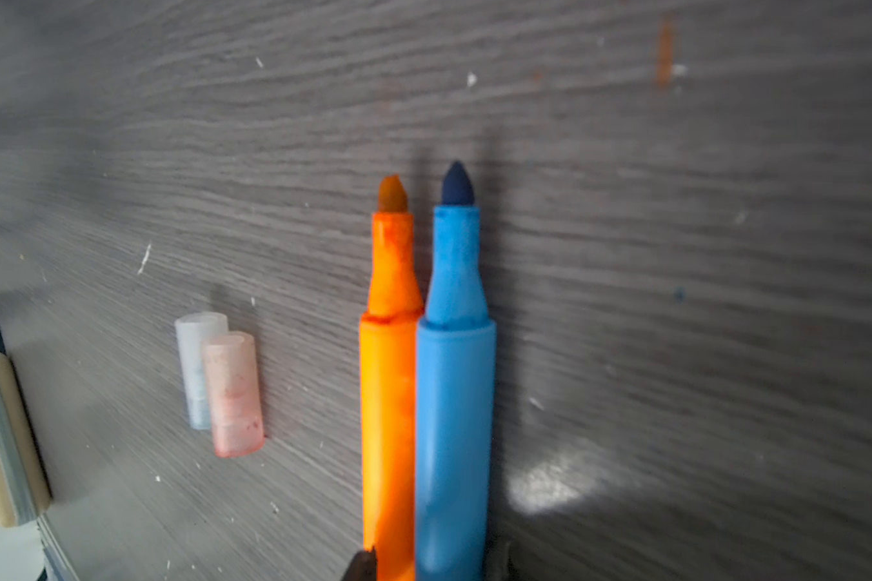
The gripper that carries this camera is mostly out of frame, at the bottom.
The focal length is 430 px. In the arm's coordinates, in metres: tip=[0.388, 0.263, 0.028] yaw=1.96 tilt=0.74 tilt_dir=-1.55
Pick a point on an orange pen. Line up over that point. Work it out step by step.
Orange pen: at (394, 300)
Where the gripper would land: (432, 572)
Error right in the image: about -0.006 m
Error up in the image: about 0.056 m
Image right, in the arm's axes = (cos(yaw), sin(yaw)) = (cos(1.96), sin(1.96)) = (-0.379, 0.925)
Image up, in the arm's axes = (-sin(yaw), cos(yaw)) = (-0.925, -0.379)
Move = error right * image right + error up * image up = -0.006 * (-0.379, 0.925) + 0.056 * (-0.925, -0.379) = (-0.050, -0.027) m
Goal = tip + move = (0.388, 0.263) + (-0.050, -0.027) = (0.338, 0.236) m
Distance to move = sqrt((-0.050)^2 + (-0.027)^2) = 0.057 m
Lined up to begin with (within 0.02 m)? 0.057 >= 0.02, so no
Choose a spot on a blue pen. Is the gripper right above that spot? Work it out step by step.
Blue pen: at (455, 327)
Where the gripper would land: (432, 572)
Error right in the image: about 0.009 m
Error up in the image: about 0.053 m
Image right, in the arm's axes = (cos(yaw), sin(yaw)) = (cos(1.96), sin(1.96)) = (-0.379, 0.925)
Image up, in the arm's axes = (-sin(yaw), cos(yaw)) = (-0.925, -0.379)
Move = error right * image right + error up * image up = 0.009 * (-0.379, 0.925) + 0.053 * (-0.925, -0.379) = (-0.052, -0.012) m
Goal = tip + move = (0.388, 0.263) + (-0.052, -0.012) = (0.336, 0.251) m
Distance to move = sqrt((-0.052)^2 + (-0.012)^2) = 0.053 m
Lined up (within 0.02 m)? 0.053 >= 0.02, so no
